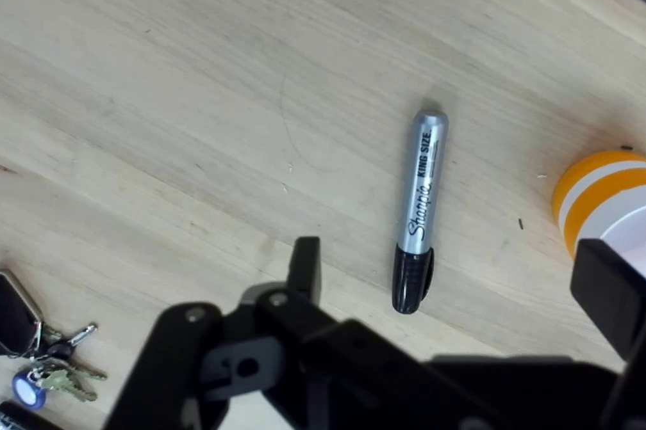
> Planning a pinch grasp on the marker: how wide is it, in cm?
2.0 centimeters
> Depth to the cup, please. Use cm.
21.8 centimeters
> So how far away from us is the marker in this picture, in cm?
27.0 centimeters
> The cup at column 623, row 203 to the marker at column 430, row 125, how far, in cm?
10.7 centimeters
